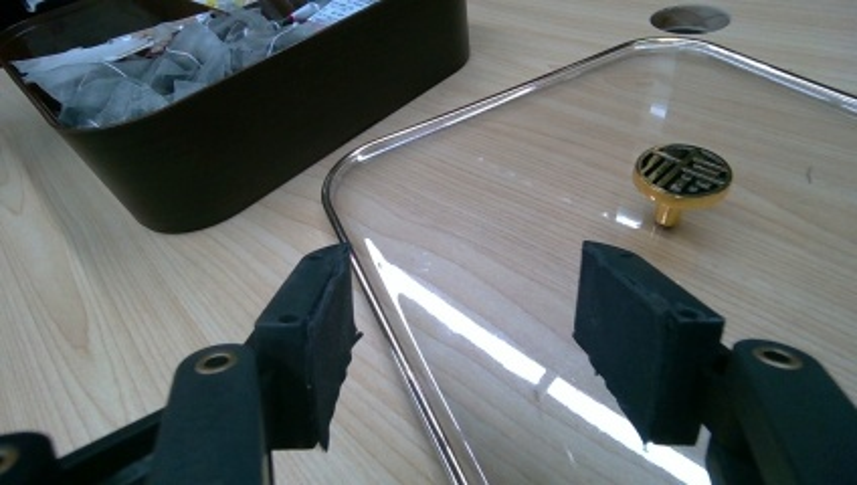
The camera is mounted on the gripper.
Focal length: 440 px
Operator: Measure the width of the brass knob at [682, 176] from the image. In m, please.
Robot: Best guess: 0.032 m.
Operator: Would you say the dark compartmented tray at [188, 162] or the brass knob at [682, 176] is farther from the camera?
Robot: That would be the dark compartmented tray.
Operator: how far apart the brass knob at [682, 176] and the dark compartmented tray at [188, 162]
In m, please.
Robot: Just about 0.208 m.
